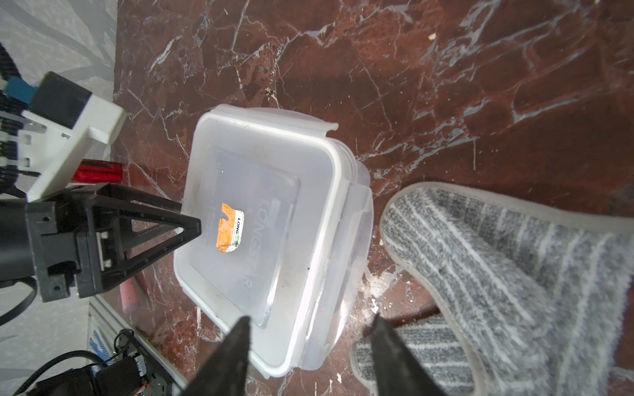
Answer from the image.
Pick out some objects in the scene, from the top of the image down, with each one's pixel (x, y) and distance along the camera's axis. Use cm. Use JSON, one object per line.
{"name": "red cylindrical object", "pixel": [89, 171], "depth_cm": 45.8}
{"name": "gray striped cloth", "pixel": [529, 303], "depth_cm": 13.3}

